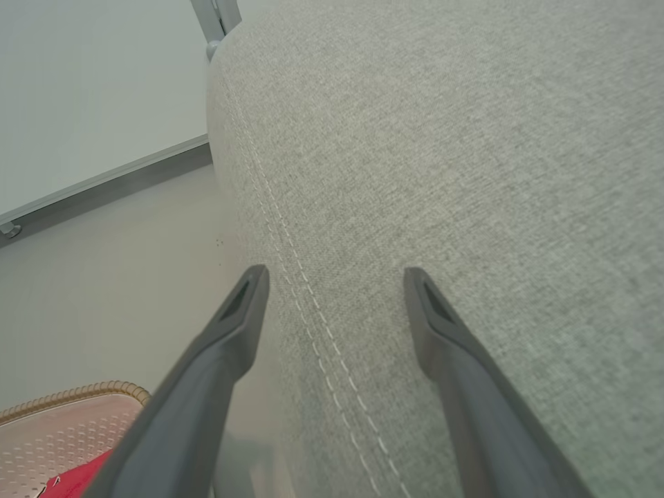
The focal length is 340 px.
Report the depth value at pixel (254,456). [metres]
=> 0.391 m
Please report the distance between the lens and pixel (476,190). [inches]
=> 4.5 in
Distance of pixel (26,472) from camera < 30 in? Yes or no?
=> Yes
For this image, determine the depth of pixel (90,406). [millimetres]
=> 321 mm
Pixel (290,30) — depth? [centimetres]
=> 24.2 cm
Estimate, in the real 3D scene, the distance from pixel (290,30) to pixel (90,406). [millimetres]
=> 384 mm
